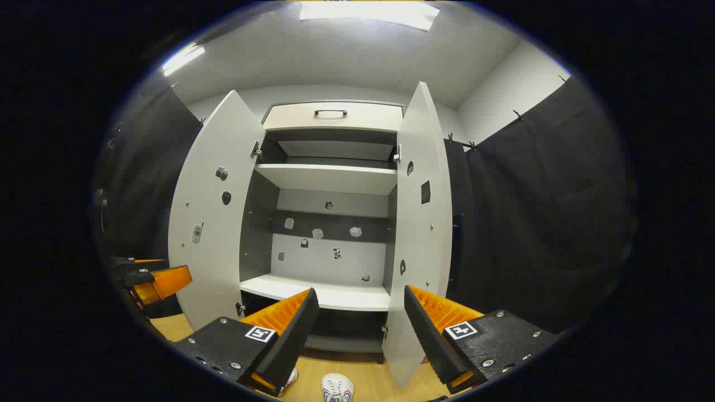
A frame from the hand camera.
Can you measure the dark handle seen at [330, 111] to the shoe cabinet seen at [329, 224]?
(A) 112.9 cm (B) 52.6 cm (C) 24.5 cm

(B)

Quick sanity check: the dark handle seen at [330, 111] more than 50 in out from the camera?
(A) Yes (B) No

(B)

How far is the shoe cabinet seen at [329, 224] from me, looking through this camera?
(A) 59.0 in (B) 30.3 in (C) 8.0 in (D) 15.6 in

(B)

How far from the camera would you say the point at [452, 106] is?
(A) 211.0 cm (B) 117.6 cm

(A)

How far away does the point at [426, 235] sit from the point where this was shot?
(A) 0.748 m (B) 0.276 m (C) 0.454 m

(B)

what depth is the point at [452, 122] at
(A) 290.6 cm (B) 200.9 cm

(B)

